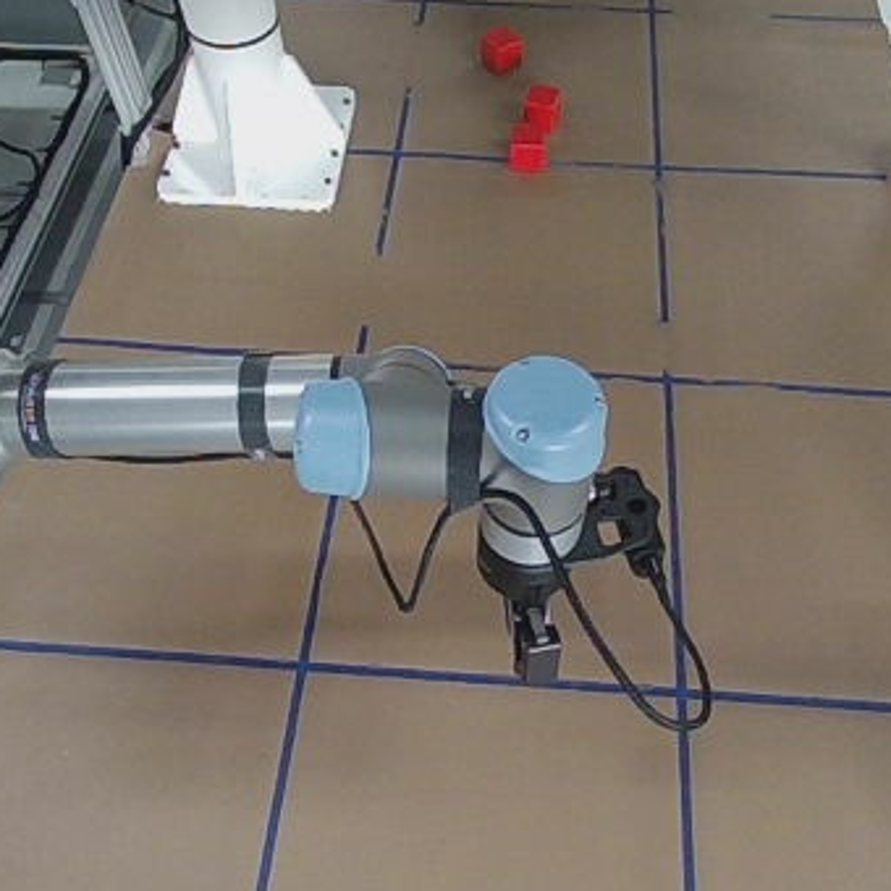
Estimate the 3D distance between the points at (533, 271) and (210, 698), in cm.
69.1
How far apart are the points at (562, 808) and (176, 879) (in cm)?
36.9
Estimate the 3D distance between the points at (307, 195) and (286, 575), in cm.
59.2
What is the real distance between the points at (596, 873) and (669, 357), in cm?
62.5
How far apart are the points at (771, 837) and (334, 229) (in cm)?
94.6
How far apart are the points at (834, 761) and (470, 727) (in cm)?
36.6
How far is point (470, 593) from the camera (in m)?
1.067
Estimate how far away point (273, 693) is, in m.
1.007
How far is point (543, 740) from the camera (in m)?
0.981
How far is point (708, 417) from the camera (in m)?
1.206
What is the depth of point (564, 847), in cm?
92.3
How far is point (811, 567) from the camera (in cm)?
108.8
